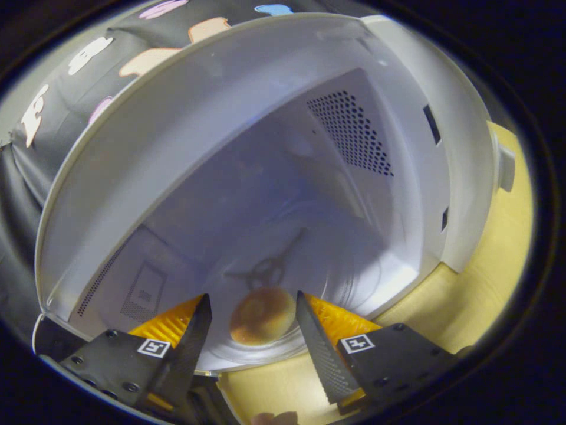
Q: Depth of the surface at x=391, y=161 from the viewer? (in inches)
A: approx. 3.2 in
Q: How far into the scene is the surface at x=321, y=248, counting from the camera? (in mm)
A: approx. 214 mm
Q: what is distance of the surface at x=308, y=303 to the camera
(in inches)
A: approx. 4.7 in
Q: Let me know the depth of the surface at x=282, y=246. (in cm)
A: approx. 24.9 cm
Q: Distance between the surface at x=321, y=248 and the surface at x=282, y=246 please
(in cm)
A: approx. 5.7 cm
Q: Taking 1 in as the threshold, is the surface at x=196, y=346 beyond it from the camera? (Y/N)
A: Y
